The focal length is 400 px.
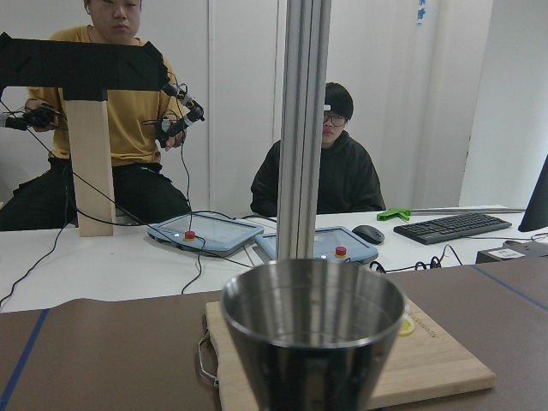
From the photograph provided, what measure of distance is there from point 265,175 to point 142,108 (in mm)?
598

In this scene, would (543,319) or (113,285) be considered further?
(113,285)

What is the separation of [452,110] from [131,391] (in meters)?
2.402

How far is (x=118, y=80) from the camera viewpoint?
1.092 metres

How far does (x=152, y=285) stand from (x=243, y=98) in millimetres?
1807

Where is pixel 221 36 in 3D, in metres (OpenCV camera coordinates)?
(-0.314, -1.014, 2.355)

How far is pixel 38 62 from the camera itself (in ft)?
3.382

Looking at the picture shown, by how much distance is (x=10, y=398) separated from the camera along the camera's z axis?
1.432ft

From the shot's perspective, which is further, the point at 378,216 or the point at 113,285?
the point at 378,216

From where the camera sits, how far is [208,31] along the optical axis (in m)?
2.327

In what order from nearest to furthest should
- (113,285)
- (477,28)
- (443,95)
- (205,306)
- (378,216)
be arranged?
(205,306)
(113,285)
(378,216)
(477,28)
(443,95)

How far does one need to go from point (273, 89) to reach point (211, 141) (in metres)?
0.521

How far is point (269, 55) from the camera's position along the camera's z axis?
2476 millimetres

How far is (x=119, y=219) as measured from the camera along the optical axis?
1.461 metres

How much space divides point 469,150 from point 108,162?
77.64 inches

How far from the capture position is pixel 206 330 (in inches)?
22.03

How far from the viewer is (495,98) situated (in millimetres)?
2244

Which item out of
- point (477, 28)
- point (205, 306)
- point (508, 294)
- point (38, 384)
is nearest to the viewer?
point (38, 384)

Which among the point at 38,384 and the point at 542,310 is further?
the point at 542,310

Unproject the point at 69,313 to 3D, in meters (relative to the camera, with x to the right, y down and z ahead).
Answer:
(-0.307, 0.159, 0.596)

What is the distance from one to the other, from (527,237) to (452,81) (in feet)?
4.409

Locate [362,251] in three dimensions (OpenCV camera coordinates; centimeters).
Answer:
(23.9, 11.8, 107.8)

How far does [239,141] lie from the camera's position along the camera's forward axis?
2569 millimetres
